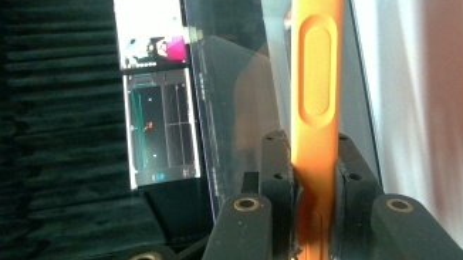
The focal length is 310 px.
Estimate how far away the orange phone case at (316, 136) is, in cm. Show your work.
Actual size ≈ 1.3 cm
Edge pixels: (292, 135), (337, 137)
Apparent size = √((337 − 292)² + (137 − 135)²) = 45 px
Depth = focal length × actual size / apparent size = 310 × 1.3 / 45 = 9.0 cm
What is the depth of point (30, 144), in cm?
195.8
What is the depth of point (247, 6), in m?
0.17
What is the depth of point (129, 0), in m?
1.70
